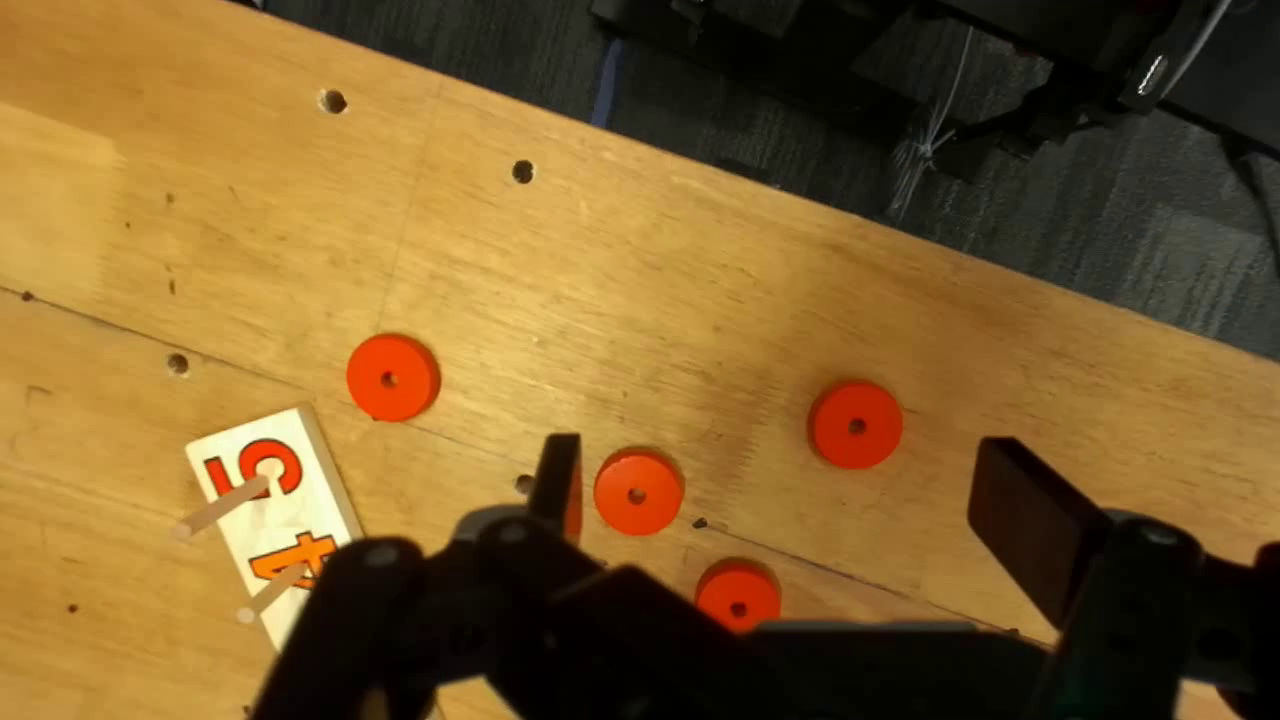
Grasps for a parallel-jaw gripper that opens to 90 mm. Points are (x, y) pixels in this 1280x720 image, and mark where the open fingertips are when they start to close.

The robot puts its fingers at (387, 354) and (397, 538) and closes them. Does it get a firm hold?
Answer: No

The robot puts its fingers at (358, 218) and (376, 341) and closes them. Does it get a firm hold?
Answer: No

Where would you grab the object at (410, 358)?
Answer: [[360, 313], [430, 435]]

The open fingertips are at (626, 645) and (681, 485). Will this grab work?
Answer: No

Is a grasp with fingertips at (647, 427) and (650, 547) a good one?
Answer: Yes

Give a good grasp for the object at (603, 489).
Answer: [[573, 476], [706, 499]]

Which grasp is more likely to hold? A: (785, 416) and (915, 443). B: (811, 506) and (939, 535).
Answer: A

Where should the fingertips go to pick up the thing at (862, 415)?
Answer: [[791, 467], [909, 376]]

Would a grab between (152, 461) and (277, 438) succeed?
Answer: No

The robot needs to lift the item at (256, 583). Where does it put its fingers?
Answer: [[178, 460], [323, 629]]

